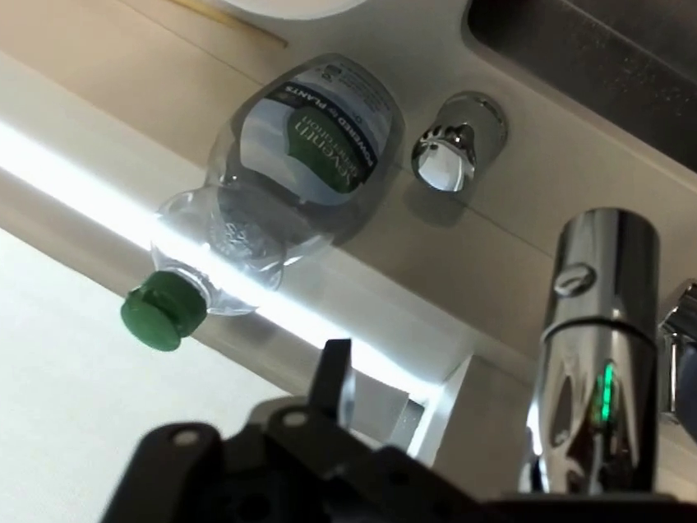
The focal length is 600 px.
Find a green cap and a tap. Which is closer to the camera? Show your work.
Green cap: at (163, 309), depth ≈ 24.9 cm
Tap: at (616, 315), depth ≈ 15.3 cm
Depths: 15.3 < 24.9
Closer: tap
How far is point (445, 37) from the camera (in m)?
0.360
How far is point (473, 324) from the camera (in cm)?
37.1
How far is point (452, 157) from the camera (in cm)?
34.6
